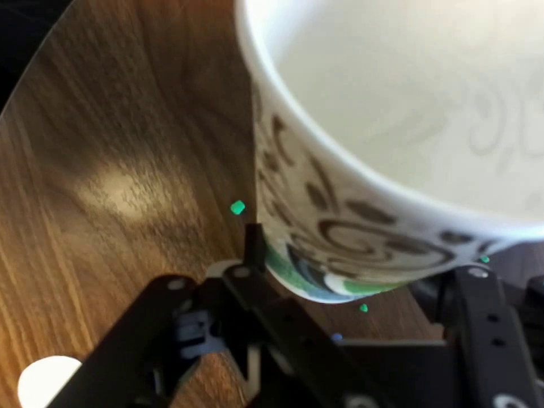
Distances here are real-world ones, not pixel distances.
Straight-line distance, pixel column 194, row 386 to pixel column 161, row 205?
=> 106 mm.
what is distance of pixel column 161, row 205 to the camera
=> 236 mm.
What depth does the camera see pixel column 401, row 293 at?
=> 265 mm.
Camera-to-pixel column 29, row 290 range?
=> 222 mm.
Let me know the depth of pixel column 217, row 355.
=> 241 mm.
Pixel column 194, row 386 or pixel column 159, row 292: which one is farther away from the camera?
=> Pixel column 194, row 386.
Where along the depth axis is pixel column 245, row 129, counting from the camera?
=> 245 mm.
